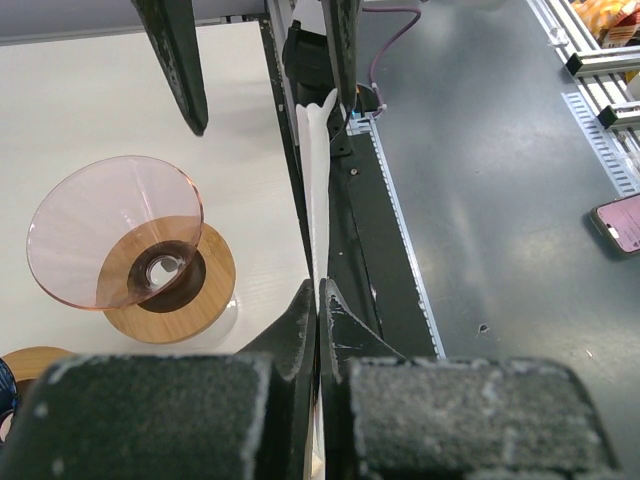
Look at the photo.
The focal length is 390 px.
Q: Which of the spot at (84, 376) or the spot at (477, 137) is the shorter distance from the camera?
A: The spot at (84, 376)
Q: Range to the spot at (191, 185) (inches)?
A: About 10.8 in
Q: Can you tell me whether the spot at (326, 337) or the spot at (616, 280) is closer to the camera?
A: The spot at (326, 337)
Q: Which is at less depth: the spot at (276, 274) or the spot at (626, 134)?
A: The spot at (276, 274)
